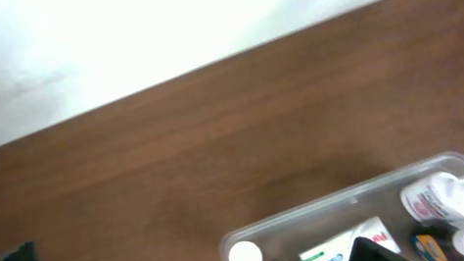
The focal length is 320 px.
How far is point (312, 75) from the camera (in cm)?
56.9
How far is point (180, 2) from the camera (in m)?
0.47
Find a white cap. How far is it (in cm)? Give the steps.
Pixel: (246, 254)
Endpoints: (229, 258), (261, 258)
Span in pixels = 261 - 229 = 32 px
Physical span ≈ 3.7 cm
Depth = focal length × physical span / span in pixels = 320 × 3.7 / 32 = 37.0 cm
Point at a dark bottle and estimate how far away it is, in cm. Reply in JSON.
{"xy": [445, 244], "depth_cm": 36.9}
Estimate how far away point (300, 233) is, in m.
0.48
